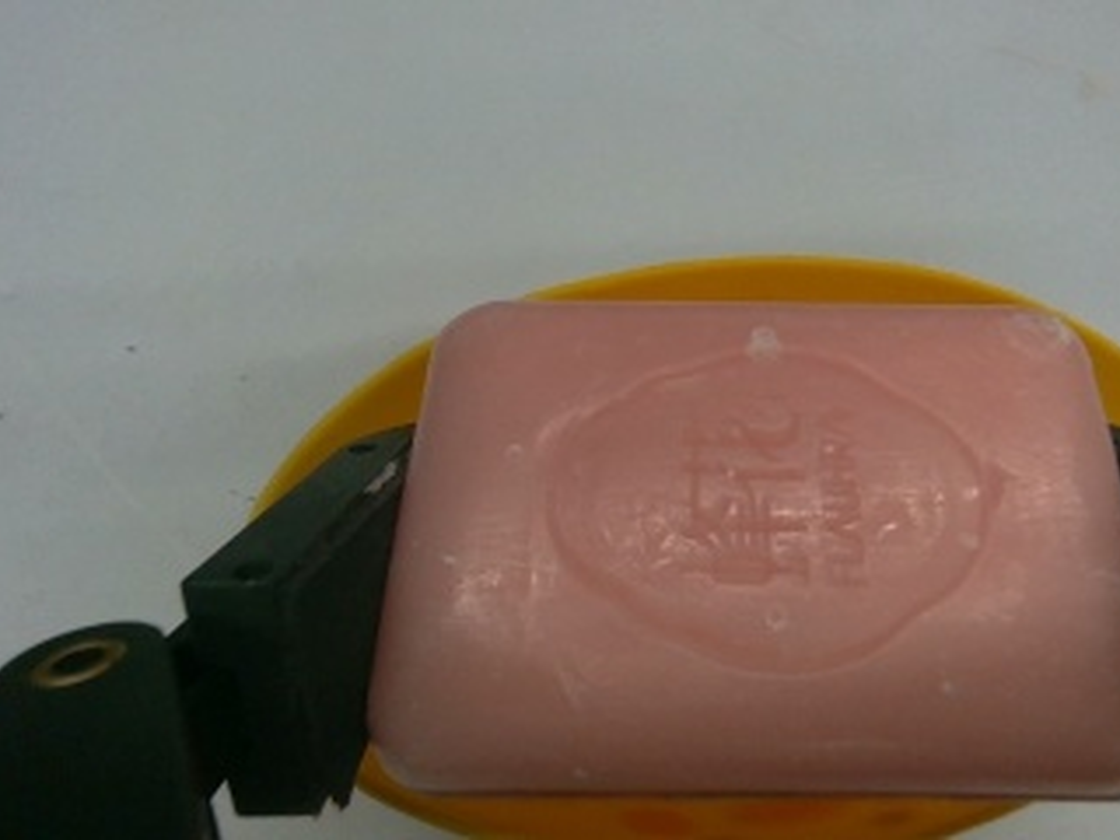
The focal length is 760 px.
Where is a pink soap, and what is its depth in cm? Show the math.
Pixel: (761, 544)
Opposite edges: (771, 791), (774, 308)
Span in pixels = sqrt((774 - 771)^2 + (791 - 308)^2) = 483 px
Real span ≈ 4.8 cm
Depth = focal length * real span / span in pixels = 760 * 4.8 / 483 = 7.6 cm
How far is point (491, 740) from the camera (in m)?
0.067
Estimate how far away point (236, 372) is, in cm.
15.5
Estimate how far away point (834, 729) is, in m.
0.066
